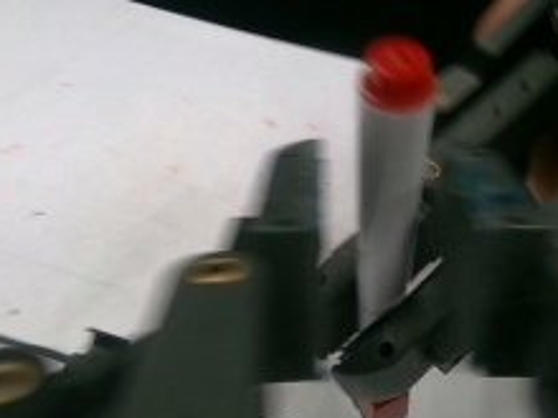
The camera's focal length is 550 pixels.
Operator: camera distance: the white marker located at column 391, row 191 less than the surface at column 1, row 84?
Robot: Yes
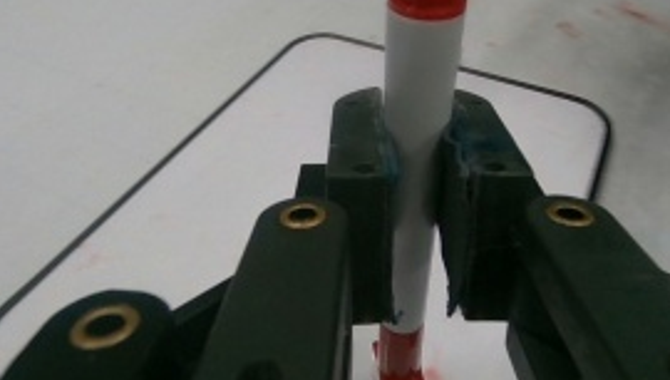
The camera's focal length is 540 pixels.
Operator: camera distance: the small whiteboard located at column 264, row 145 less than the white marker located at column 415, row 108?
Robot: No
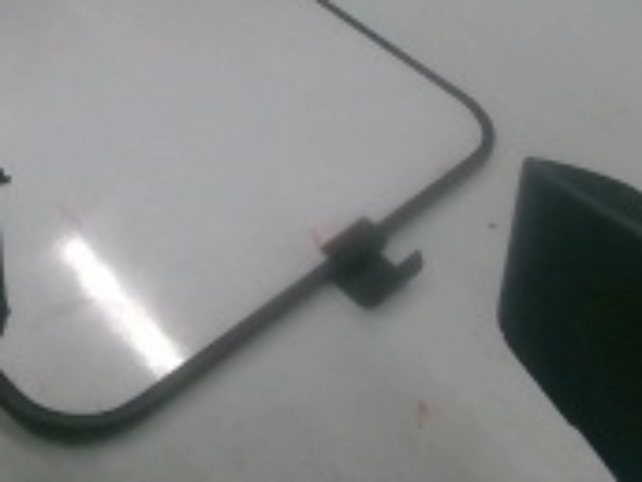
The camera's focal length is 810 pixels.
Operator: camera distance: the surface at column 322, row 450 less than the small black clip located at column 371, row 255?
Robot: Yes
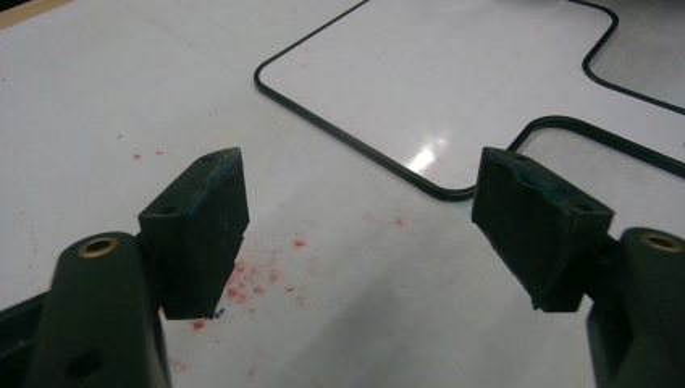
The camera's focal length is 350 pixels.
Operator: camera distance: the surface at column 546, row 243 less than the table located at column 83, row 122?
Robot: Yes
